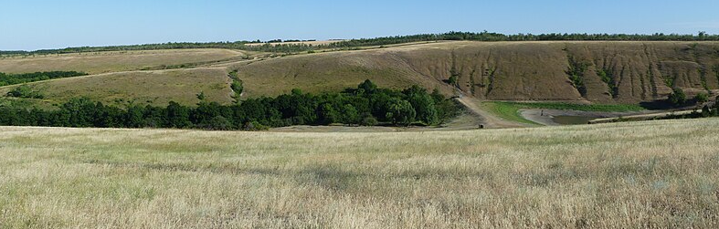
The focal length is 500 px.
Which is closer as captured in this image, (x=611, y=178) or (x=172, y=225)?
(x=172, y=225)

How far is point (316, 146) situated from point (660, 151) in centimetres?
1565

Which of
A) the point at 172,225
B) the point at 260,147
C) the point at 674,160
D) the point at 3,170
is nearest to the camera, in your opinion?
the point at 172,225

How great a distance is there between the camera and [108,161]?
18629mm

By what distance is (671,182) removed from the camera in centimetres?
852

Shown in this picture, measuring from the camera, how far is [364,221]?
669 cm

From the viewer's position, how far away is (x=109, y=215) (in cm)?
773

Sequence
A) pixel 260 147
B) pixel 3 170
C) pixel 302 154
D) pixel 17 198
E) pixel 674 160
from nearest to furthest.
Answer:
pixel 17 198
pixel 674 160
pixel 3 170
pixel 302 154
pixel 260 147

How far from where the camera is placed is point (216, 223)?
23.3 feet

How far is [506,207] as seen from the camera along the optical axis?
762cm

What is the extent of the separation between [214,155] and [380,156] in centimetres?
730

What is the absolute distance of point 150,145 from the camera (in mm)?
27164

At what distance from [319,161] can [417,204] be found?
938cm

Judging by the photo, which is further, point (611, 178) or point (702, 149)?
point (702, 149)

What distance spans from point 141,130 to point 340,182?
30.6 metres

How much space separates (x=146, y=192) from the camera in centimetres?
1008

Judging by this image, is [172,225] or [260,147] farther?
[260,147]

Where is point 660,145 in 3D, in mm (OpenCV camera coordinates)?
(10034, 1040, 16033)

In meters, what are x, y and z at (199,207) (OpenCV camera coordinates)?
(-2.56, 1.50, 8.30)

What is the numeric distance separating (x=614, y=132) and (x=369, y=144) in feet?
40.7

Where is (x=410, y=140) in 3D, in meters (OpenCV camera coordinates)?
(2.70, 1.38, 26.00)

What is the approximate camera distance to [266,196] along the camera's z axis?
9152 mm

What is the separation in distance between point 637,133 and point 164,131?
101 ft
